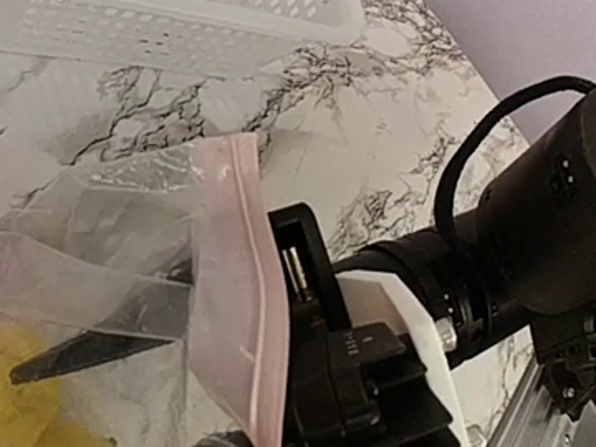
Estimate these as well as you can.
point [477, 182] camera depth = 55.7 centimeters
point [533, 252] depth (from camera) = 16.3 centimeters
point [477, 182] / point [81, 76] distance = 39.9 centimeters
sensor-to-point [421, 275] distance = 18.9 centimeters
